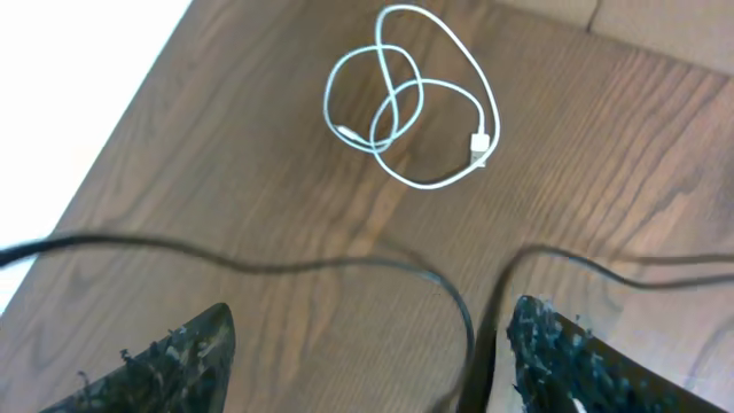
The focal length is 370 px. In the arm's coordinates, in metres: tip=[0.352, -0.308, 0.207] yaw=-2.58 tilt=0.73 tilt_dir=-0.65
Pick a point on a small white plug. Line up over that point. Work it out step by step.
Small white plug: at (479, 138)
Going straight down, the gripper lands at: (445, 312)
Gap right in the picture ~ 0.036 m
Gap up in the picture ~ 0.139 m
Picture right, in the arm's axes = (cos(yaw), sin(yaw)) = (cos(-2.58), sin(-2.58)) = (-0.846, -0.533)
Picture up, in the arm's axes = (-sin(yaw), cos(yaw)) = (0.533, -0.846)
Move = gap right * picture right + gap up * picture up = 0.036 * (-0.846, -0.533) + 0.139 * (0.533, -0.846) = (0.044, -0.137) m
Goal = tip + move = (0.352, -0.308) + (0.044, -0.137) = (0.396, -0.445) m
Length of the move = sqrt(0.044**2 + (-0.137)**2) = 0.144 m
Lined up before the move (within 0.02 m)? 0.144 >= 0.02, so no
